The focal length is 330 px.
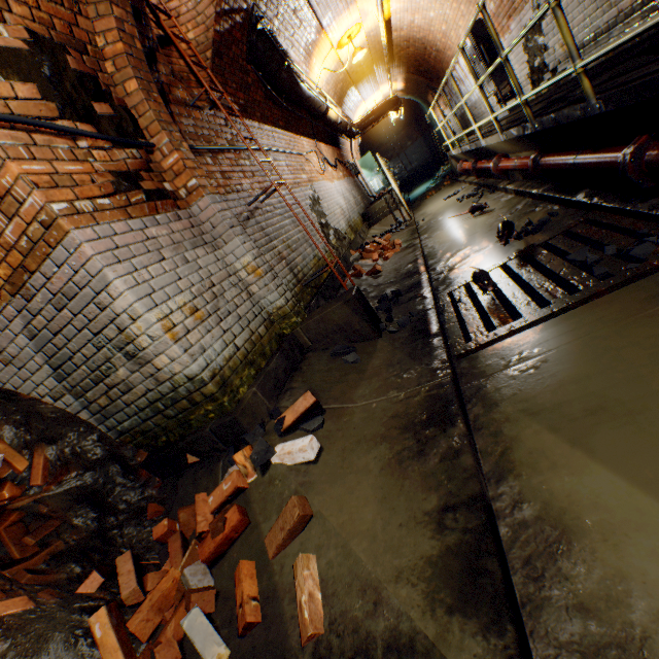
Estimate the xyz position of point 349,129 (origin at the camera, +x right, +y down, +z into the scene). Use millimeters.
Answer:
(713, -7113, 11703)

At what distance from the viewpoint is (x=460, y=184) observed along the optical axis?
396 inches

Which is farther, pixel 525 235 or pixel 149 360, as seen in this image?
pixel 525 235

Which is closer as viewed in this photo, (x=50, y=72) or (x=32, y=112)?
(x=32, y=112)

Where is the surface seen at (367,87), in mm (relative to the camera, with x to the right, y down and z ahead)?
(1493, -9630, 13086)

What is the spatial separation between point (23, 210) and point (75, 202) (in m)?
0.28

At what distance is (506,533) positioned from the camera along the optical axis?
1.34m

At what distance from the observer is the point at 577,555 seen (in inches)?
45.2

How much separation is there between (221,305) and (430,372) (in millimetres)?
1857

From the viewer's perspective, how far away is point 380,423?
218 centimetres

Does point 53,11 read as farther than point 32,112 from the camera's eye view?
Yes

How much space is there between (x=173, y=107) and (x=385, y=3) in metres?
7.32

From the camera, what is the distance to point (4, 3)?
2.10 metres

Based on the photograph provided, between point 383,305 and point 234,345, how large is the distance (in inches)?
76.9

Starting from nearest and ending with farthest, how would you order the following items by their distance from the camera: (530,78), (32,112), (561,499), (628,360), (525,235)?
(561,499), (628,360), (32,112), (525,235), (530,78)

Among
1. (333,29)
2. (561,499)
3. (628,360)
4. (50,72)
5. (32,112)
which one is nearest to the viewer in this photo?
(561,499)

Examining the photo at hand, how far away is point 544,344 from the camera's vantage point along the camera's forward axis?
211 centimetres

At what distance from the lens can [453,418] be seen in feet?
6.15

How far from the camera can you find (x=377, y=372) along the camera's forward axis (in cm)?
279

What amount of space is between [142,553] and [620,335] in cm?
333

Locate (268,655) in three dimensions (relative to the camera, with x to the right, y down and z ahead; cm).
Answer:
(-26, 136, 137)

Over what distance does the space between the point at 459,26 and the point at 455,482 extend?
1027cm

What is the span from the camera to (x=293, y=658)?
130 centimetres
